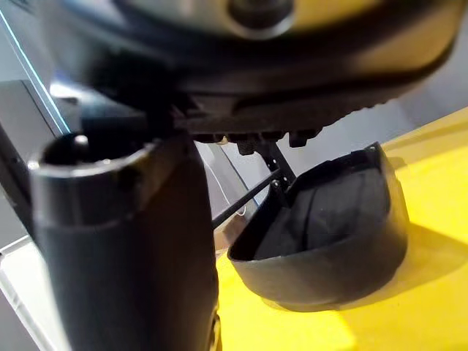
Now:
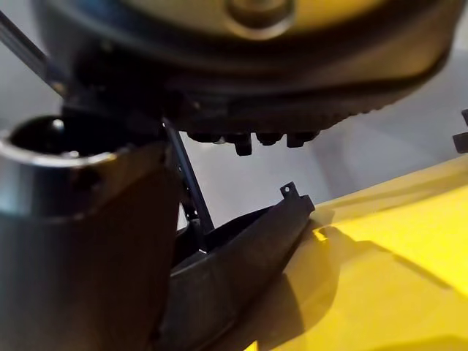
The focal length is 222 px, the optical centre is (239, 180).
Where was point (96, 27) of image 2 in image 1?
on the gripper
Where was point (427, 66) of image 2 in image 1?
on the gripper
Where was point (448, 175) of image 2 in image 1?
out of view
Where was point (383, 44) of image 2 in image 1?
on the gripper
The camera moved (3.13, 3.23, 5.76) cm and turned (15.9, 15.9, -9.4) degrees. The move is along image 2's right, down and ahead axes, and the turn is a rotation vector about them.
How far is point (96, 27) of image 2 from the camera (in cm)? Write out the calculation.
Match in image 1: it moves with the camera, so can't triangulate
Depth ≈ 4.4 cm
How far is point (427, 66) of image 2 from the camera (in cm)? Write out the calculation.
Match in image 1: it moves with the camera, so can't triangulate
Depth ≈ 5.6 cm
